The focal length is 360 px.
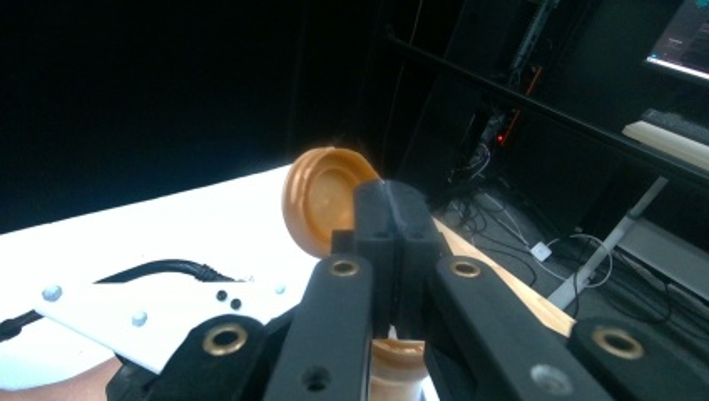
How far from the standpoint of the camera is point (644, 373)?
4.9 cm

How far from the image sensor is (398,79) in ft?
4.274

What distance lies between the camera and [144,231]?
16.35 inches

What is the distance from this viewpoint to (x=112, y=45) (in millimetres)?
746

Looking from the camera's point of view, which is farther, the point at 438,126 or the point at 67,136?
the point at 438,126

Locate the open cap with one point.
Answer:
(321, 201)

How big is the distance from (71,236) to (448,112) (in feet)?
4.210

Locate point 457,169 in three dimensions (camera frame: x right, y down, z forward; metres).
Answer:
(0.507, -0.150, 1.781)

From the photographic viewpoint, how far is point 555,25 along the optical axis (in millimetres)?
1544

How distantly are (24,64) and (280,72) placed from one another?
1.973ft

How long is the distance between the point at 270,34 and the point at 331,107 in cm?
36.8

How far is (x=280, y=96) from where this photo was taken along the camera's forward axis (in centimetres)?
114.9

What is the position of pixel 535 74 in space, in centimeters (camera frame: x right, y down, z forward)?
(82.8, -57.3, 164.3)

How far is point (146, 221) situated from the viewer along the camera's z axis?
429 millimetres

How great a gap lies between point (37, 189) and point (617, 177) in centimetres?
177.1

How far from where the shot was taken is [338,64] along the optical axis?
1.235m

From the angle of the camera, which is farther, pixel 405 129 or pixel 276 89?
pixel 405 129

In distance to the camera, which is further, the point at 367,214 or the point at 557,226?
the point at 557,226
